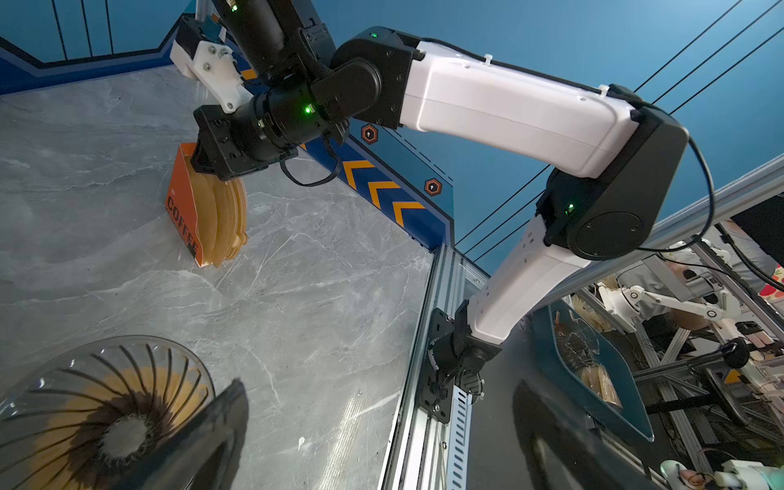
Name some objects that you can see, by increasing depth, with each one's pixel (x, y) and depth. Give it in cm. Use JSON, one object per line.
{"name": "brown paper coffee filter", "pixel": [204, 199], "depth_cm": 36.2}
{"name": "orange coffee filter box", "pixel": [209, 213], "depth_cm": 37.0}
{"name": "brown paper coffee filter", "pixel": [226, 205], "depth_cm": 39.2}
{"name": "blue plastic bin", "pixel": [631, 424], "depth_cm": 65.8}

